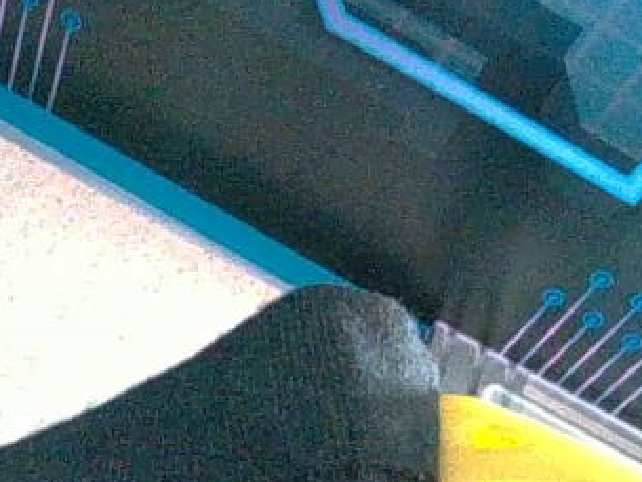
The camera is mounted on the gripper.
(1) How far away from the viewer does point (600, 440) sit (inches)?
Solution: Estimated at 26.9 in.
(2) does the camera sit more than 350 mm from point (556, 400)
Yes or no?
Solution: Yes
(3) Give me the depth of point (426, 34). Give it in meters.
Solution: Estimated at 0.530 m.
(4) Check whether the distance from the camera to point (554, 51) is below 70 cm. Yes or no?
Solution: Yes
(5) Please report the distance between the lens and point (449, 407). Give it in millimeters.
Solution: I'd estimate 87 mm.
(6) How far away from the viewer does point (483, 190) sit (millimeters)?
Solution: 595 mm from the camera.
